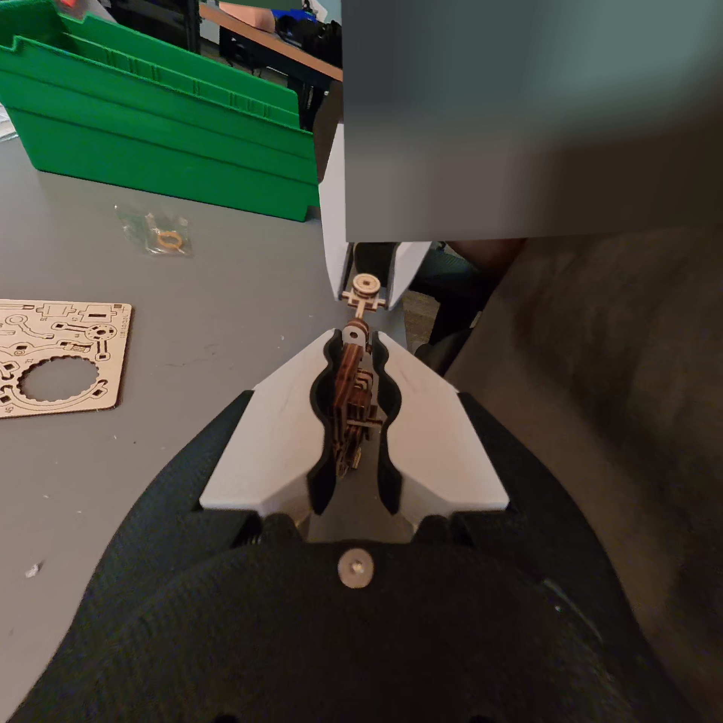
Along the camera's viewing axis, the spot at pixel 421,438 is 8 cm out.
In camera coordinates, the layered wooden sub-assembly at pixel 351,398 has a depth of 13 cm.
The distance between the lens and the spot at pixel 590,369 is 20 cm.
